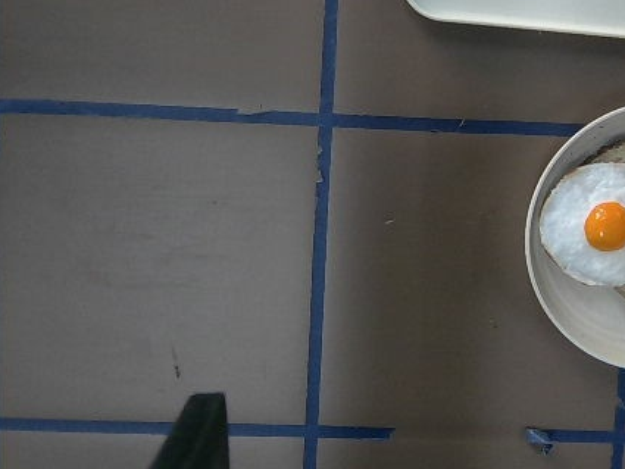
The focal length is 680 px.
With the gripper as reference, the egg sits to the right.
From the lens, the egg is about 48.4 centimetres away.
